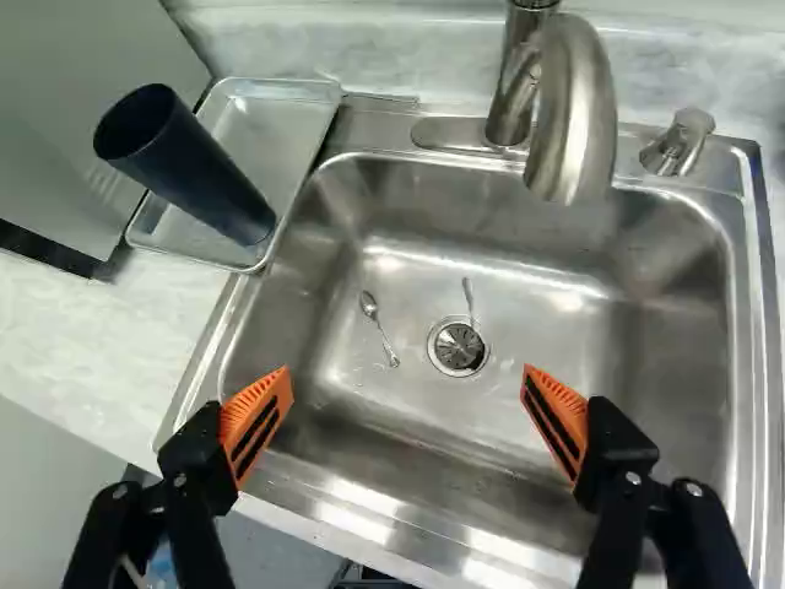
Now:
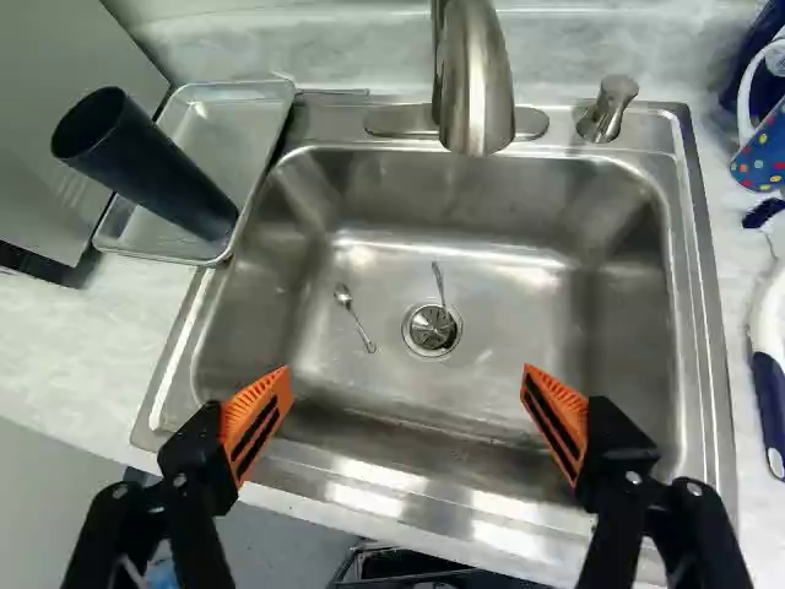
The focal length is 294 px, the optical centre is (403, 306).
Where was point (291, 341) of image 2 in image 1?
[314, 348]
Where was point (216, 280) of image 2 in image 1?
[249, 287]
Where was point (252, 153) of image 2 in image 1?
[292, 156]
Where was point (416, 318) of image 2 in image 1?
[442, 334]
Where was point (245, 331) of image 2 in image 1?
[273, 339]
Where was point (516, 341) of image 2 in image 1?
[547, 369]
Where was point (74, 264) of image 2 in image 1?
[105, 259]
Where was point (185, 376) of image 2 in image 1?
[213, 383]
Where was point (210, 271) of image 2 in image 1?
[244, 278]
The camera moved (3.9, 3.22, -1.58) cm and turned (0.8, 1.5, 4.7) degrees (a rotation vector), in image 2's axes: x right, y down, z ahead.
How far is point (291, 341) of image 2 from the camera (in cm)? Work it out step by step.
Same point in image 1: (314, 348)
Lens distortion: small
Corrected for the turn = (314, 348) rotated by (-0.8, -1.5, -4.7) degrees = (309, 360)
Shift in y = 360 − 341 = 19 px
Pixels from centre = 360 − 306 = 54 px
Depth = (focal length × move down − pixels from centre × move ahead) ÷ shift = (294 × 3.22 − 54 × (-1.58)) ÷ 19 = (946.68 − (-85.32)) ÷ 19 = 1032 ÷ 19 = 54.3 cm
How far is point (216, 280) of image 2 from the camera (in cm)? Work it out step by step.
Same point in image 1: (249, 287)
Lens distortion: small
Corrected for the turn = (249, 287) rotated by (-0.8, -1.5, -4.7) degrees = (238, 304)
Shift in y = 304 − 280 = 24 px
Pixels from centre = 304 − 306 = -2 px
Depth = (focal length × move down − pixels from centre × move ahead) ÷ shift = (294 × 3.22 − (-2) × (-1.58)) ÷ 24 = (946.68 − 3.16) ÷ 24 = 943.52 ÷ 24 = 39.3 cm
